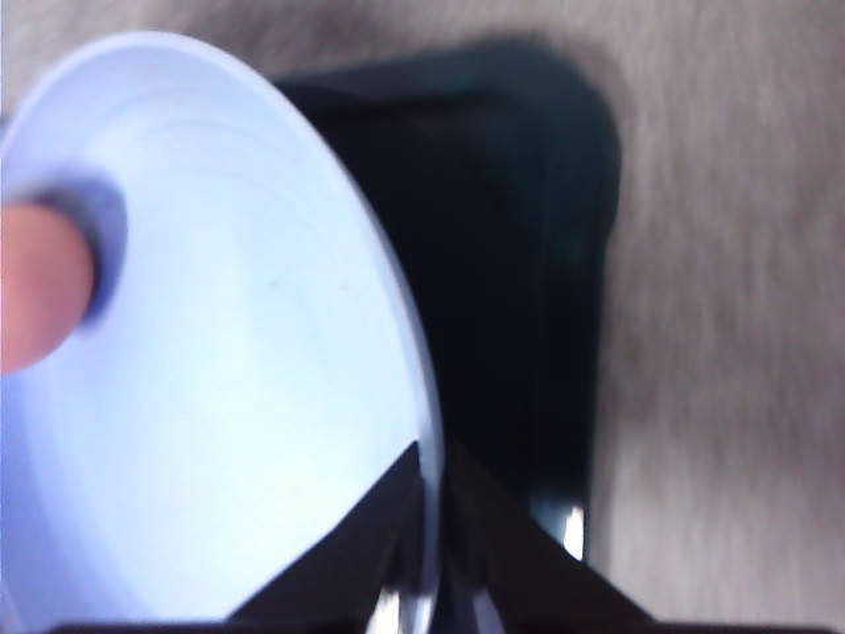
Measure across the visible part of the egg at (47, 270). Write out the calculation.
Physical size ≈ 4.3 cm
Endpoints: (47, 206), (47, 354)
Size in pixels = 354 - 206 = 148 px
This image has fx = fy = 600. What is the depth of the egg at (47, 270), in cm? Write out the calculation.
Depth = focal length · physical size / size in pixels = 600 · 4.3 / 148 = 17.4 cm
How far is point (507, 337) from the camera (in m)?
0.128
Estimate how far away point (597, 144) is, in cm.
11.2
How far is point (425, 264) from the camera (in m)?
0.136
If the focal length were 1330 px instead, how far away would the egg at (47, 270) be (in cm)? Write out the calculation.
Depth = focal length · physical size / size in pixels = 1330 · 4.3 / 148 = 38.6 cm
